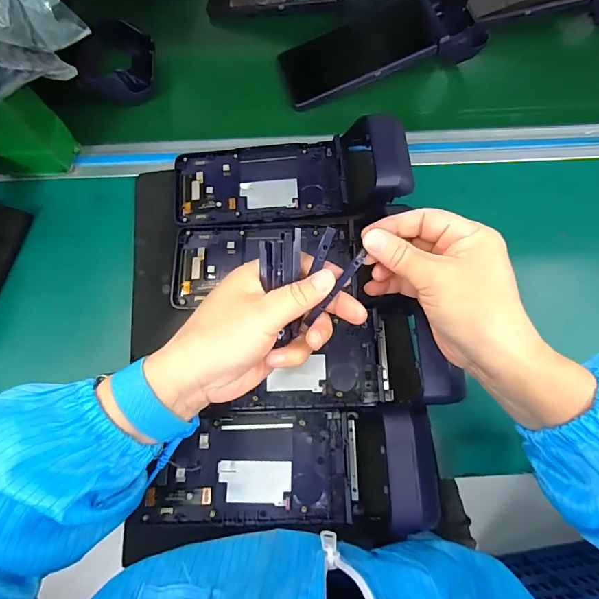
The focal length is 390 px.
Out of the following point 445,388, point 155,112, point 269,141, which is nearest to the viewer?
point 445,388

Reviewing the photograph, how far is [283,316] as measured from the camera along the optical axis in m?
0.23

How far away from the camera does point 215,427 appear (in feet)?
1.06

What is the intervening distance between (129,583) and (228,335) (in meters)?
0.15

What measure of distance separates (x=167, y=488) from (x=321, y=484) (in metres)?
0.12

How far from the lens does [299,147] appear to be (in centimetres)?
39.0

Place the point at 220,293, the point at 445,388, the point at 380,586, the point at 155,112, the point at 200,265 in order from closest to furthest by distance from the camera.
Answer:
the point at 380,586
the point at 220,293
the point at 445,388
the point at 200,265
the point at 155,112

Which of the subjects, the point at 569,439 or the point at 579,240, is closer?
the point at 569,439

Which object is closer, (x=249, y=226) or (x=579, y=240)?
(x=249, y=226)

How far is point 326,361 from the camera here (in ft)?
1.09

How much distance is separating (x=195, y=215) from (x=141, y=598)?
0.945 feet

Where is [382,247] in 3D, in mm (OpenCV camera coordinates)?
(53, -33, 245)

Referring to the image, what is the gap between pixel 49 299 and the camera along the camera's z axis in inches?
14.57

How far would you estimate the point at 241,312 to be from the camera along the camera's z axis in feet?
0.76

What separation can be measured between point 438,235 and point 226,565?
0.24 metres

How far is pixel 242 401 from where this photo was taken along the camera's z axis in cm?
32.6

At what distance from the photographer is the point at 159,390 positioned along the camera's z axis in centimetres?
22.8

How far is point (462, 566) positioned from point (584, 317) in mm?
299

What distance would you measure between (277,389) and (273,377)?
11 mm

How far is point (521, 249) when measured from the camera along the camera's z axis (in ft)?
1.50

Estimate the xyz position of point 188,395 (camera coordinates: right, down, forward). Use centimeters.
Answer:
(-6.5, 5.6, 23.5)

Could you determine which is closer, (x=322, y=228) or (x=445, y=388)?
(x=445, y=388)

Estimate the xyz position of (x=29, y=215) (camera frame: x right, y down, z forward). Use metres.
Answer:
(-0.269, -0.084, 0.394)
